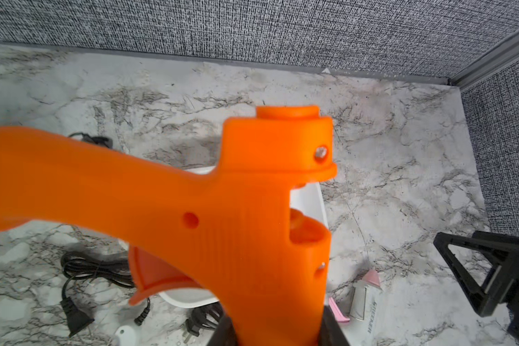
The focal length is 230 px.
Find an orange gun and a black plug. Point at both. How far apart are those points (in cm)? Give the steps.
Orange gun: at (283, 154), depth ≈ 5.5 cm
Black plug: at (78, 320), depth ≈ 28.9 cm
Offset across the image ≈ 29.6 cm
Depth offset = 28.9 − 5.5 = 23.4 cm
Straight-line distance = √(offset across the image² + depth offset²) = √(29.6² + 23.4²) = 37.7 cm
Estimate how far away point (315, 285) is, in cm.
6.4
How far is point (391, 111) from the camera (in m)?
0.49
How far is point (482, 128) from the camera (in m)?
0.55
